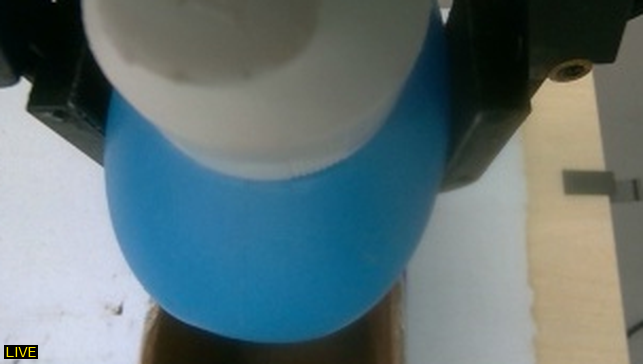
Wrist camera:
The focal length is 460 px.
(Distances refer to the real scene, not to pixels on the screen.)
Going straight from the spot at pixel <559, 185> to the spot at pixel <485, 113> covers 0.35 m.
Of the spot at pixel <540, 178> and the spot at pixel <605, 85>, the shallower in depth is the spot at pixel <540, 178>.
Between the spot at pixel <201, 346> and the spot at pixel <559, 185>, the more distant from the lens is the spot at pixel <559, 185>.
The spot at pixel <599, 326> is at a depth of 0.35 m.
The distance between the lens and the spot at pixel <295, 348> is 0.33 m.
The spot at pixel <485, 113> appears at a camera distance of 0.07 m.
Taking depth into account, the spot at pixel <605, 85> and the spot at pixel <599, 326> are 0.94 m apart.
